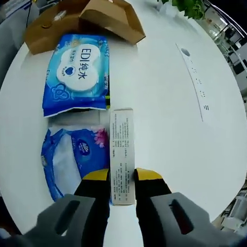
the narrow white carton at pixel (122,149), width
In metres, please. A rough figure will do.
0.03 metres.
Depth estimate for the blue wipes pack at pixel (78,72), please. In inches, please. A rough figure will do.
6 inches.
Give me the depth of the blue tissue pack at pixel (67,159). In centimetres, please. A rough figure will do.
11 centimetres.
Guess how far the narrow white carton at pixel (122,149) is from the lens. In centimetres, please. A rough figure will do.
12 centimetres.
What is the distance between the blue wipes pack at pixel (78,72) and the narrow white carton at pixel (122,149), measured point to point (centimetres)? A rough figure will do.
14 centimetres.
